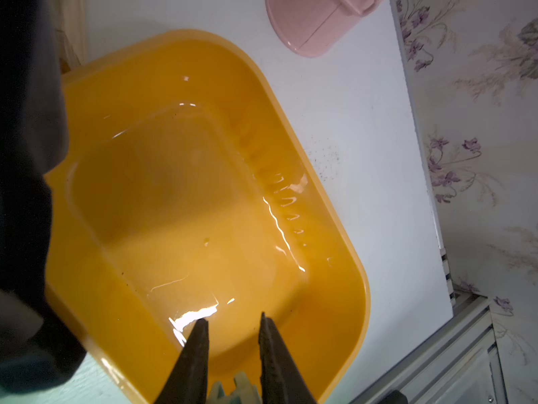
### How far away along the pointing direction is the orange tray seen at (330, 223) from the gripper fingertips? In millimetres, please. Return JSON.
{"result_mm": 83}

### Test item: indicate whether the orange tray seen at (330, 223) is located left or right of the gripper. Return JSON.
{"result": "right"}

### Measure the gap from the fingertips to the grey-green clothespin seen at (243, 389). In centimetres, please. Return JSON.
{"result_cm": 2.1}

